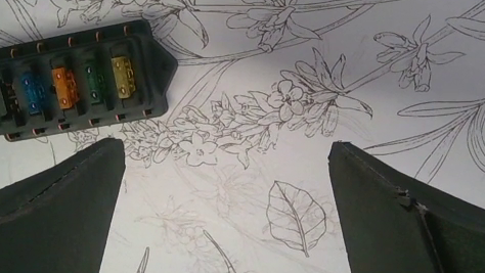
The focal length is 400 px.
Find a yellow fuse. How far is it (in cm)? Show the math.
Pixel: (123, 73)
Opposite edges: (120, 56), (128, 97)
Size in pixels = √((128 - 120)² + (97 - 56)²) = 42 px
True size ≈ 1.9 cm
Depth = focal length · true size / size in pixels = 400 · 1.9 / 42 = 18.1 cm
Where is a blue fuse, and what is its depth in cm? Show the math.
Pixel: (35, 93)
Opposite edges: (28, 71), (39, 113)
Size in pixels = √((39 - 28)² + (113 - 71)²) = 43 px
True size ≈ 2.1 cm
Depth = focal length · true size / size in pixels = 400 · 2.1 / 43 = 19.5 cm
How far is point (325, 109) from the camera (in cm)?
21.9
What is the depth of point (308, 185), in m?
0.23
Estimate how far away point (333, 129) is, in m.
0.22
